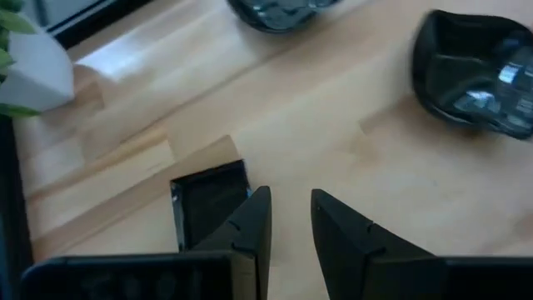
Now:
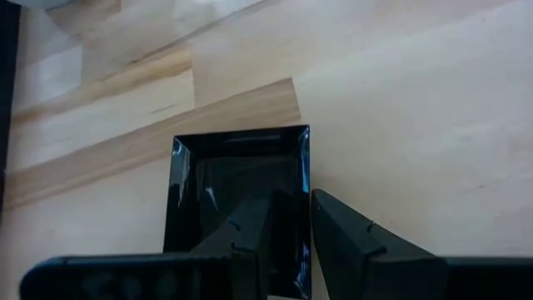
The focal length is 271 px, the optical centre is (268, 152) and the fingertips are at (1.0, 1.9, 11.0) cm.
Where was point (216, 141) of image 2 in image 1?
[194, 178]
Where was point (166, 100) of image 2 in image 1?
[153, 161]
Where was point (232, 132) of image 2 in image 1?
[203, 171]
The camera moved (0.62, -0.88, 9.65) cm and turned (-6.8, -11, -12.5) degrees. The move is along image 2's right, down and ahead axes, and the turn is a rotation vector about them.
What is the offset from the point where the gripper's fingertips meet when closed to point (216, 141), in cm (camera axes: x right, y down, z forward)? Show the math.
In image 1: (194, 178)
Lens distortion: small
Corrected for the turn = (194, 178) rotated by (6.8, 11, 12.5) degrees = (247, 135)
Disparity in x = 247 - 216 = 31 px
Pixels from centre = 247 - 268 = -21 px
Depth = (focal length × move right - pixels from centre × move ahead) / disparity = (271 × 0.62 - (-21) × 9.65) / 31 = (168.02 - (-202.65)) / 31 = 370.67 / 31 = 12.0 cm
Right of the camera = (x - centre x) × depth / focal length = (216 - 268) × 12.0 / 271 = -2.3 cm
Down from the camera = (y - centre y) × depth / focal length = (141 - 152) × 12.0 / 271 = -0.5 cm
From the fingertips = (right, down, depth) - fingertips = (-2.3, -0.5, 12.0) - (1.0, 1.9, 11.0) = (-3.3, -2.4, 1.0) cm
Between the fingers? no
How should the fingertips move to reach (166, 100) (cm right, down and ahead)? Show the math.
In image 1: (153, 161)
Lens distortion: small
Corrected for the turn = (153, 161) rotated by (6.8, 11, 12.5) degrees = (214, 111)
Disparity in x = 214 - 166 = 48 px
Pixels from centre = 214 - 268 = -54 px
Depth = (focal length × move right - pixels from centre × move ahead) / disparity = (271 × 0.62 - (-54) × 9.65) / 48 = (168.02 - (-521.1)) / 48 = 689.12 / 48 = 14.4 cm
Right of the camera = (x - centre x) × depth / focal length = (166 - 268) × 14.4 / 271 = -5.4 cm
Down from the camera = (y - centre y) × depth / focal length = (100 - 152) × 14.4 / 271 = -2.8 cm
From the fingertips = (right, down, depth) - fingertips = (-5.4, -2.8, 14.4) - (1.0, 1.9, 11.0) = (-6.4, -4.7, 3.4) cm
Between the fingers? no
